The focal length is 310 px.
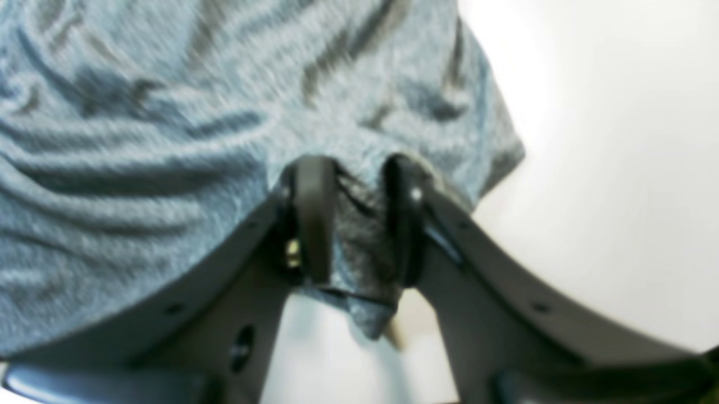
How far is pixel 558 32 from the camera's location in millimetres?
161

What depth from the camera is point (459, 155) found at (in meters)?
0.14

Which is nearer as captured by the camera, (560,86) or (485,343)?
(485,343)

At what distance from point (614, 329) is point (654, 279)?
5.22 inches

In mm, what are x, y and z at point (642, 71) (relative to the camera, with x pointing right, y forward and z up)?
(143, 154, 66)

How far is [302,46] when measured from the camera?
0.15 meters

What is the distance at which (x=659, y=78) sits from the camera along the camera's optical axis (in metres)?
0.15

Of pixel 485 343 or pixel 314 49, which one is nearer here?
pixel 485 343

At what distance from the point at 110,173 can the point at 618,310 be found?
247mm

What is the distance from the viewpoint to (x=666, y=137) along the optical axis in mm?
149

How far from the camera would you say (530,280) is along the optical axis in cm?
6.1

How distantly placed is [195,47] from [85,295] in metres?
0.14

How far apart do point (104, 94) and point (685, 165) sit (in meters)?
0.29

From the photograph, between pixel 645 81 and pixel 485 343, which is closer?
pixel 485 343

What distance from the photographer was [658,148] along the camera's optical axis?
148mm

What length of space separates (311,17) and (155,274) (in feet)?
0.48

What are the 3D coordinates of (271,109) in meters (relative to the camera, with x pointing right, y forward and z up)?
(-0.042, 0.146, 0.044)

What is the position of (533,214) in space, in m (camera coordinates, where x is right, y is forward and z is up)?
(0.084, 0.150, -0.006)

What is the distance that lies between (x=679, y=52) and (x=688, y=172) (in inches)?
2.46

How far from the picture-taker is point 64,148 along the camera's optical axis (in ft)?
0.51

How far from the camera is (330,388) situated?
0.483 feet
